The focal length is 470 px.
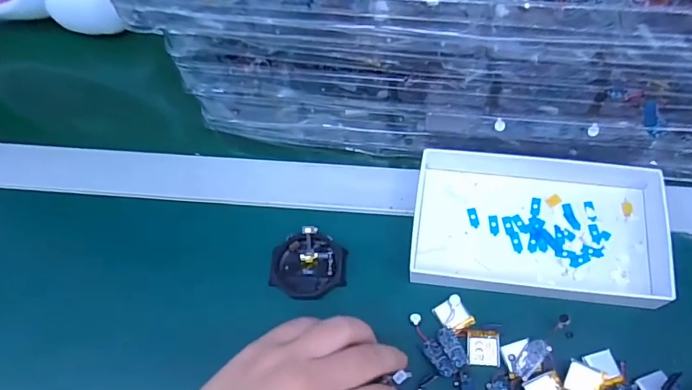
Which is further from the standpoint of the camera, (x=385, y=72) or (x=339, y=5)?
(x=385, y=72)

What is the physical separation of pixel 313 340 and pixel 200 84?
0.214m

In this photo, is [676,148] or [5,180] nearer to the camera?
[676,148]

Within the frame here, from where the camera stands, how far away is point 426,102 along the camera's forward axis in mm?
342

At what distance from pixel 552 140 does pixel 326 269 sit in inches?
7.76

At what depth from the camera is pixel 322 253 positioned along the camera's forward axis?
13.61 inches

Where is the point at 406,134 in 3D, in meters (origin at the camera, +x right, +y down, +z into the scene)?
(0.049, -0.046, 0.363)

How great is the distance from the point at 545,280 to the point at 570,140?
109 millimetres

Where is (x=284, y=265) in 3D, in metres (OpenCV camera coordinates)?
(-0.043, 0.052, 0.347)

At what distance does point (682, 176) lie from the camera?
33.9 centimetres

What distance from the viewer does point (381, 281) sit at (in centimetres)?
32.9

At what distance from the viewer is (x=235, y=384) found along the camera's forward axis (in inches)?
9.56

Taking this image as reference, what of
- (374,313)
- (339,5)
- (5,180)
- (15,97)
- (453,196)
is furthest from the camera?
(15,97)

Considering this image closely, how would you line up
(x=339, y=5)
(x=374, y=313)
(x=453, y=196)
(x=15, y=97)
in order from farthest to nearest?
(x=15, y=97) > (x=453, y=196) > (x=374, y=313) > (x=339, y=5)

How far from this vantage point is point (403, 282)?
0.324 meters

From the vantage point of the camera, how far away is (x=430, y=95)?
338 millimetres

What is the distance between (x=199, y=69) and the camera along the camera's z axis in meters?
0.356

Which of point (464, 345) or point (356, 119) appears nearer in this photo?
point (464, 345)

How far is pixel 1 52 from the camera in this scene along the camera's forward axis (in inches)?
22.09

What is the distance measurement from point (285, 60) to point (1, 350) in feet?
1.130

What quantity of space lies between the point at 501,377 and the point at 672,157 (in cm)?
21.1

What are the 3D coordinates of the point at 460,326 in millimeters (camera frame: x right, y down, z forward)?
(80, 90, 307)

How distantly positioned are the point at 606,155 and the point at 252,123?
0.279 meters
